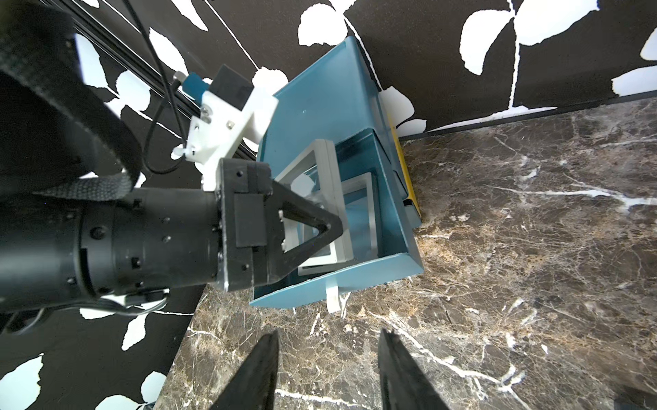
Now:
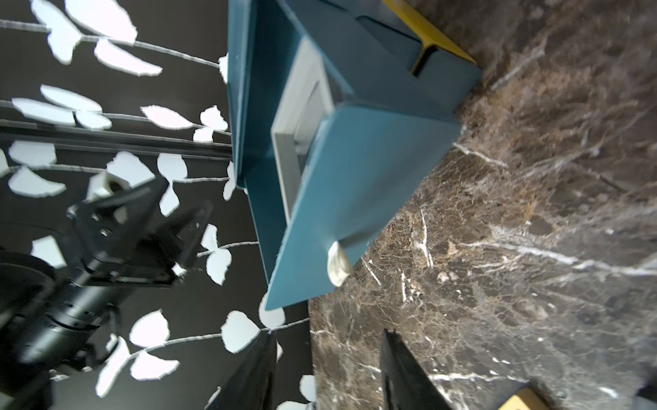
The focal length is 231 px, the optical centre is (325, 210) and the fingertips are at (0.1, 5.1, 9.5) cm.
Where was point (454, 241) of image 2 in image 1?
[365, 308]
